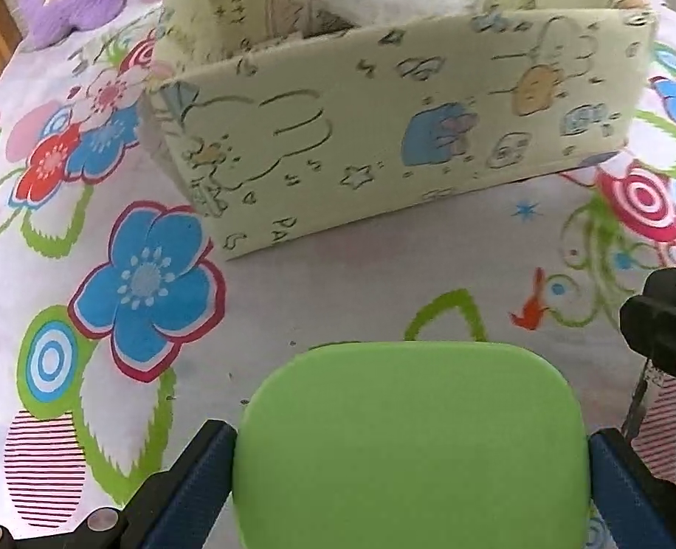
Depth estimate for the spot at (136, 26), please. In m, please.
0.346 meters.
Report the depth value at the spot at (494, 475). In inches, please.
3.7 inches.
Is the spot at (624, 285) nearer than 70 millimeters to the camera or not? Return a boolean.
False
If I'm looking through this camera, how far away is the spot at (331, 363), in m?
0.113 meters.
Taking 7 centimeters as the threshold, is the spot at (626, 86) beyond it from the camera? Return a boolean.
True
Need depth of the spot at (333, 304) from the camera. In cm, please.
18.9 centimeters.
